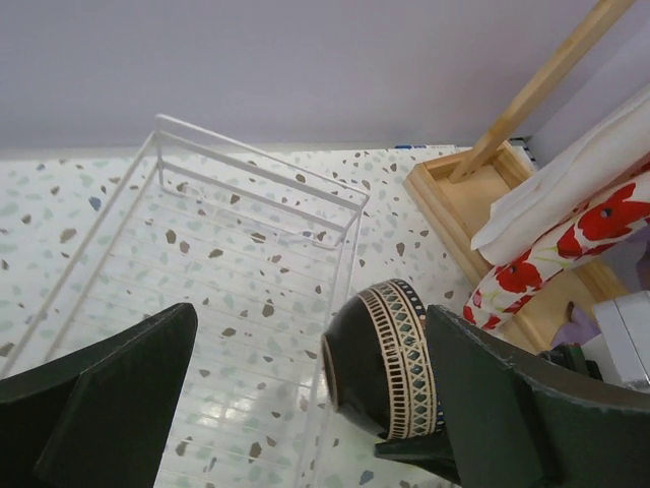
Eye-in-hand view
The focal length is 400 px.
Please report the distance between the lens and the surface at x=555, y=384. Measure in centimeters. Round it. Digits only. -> 8
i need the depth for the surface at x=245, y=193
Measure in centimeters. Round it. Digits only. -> 54
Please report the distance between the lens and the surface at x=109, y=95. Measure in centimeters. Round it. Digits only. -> 49
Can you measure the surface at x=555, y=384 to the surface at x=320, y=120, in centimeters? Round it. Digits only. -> 61
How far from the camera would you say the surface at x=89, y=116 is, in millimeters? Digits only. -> 510
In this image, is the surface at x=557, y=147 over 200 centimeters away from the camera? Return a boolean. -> false
